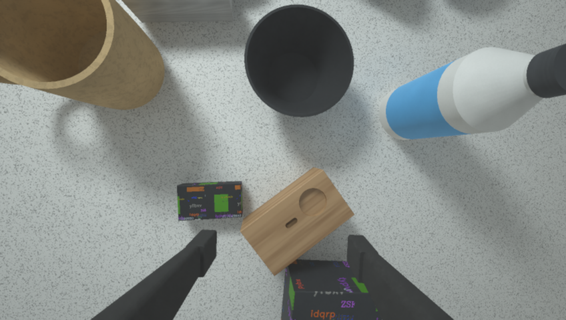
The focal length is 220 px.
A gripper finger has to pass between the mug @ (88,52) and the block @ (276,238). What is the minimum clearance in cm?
17.2

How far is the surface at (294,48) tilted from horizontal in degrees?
60

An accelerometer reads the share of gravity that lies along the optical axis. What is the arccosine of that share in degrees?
6

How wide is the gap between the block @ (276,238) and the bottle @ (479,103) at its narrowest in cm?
10.2

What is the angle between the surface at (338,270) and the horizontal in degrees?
90

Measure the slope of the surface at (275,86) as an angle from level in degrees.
1

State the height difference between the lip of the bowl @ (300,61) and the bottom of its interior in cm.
4.7

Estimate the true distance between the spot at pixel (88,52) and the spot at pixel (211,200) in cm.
20.9

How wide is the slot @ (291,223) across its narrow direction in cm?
0.6

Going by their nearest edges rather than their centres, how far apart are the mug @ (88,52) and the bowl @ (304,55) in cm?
9.2

